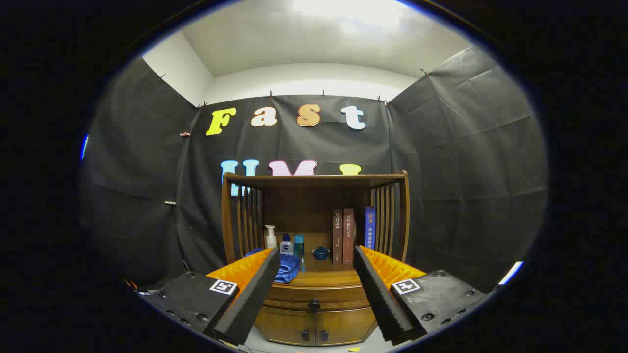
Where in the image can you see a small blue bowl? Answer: (320, 253)
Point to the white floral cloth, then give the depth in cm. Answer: I can't tell, because I don't see any white floral cloth.
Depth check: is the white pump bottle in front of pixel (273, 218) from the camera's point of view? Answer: Yes.
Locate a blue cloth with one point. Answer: (288, 267)
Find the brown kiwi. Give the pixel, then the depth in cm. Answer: I can't find the brown kiwi in this picture.
